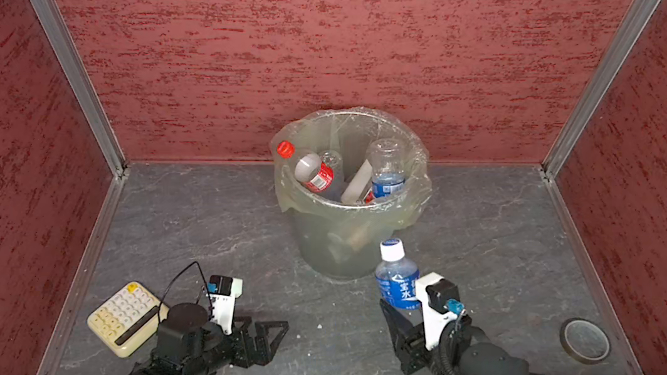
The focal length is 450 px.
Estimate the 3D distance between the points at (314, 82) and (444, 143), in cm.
39.8
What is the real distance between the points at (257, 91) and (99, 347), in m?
0.66
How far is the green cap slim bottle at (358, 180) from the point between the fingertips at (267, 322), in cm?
34.2
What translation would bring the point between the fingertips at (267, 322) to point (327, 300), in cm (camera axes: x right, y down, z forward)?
11.2, -0.5, 16.3
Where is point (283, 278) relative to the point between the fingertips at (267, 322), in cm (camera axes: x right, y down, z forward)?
1.4, -4.9, 19.8
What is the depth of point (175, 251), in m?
1.07
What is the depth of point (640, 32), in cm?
93.5
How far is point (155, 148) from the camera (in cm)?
124.8
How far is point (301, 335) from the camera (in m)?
0.93
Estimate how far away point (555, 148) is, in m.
1.20
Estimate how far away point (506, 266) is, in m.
1.04
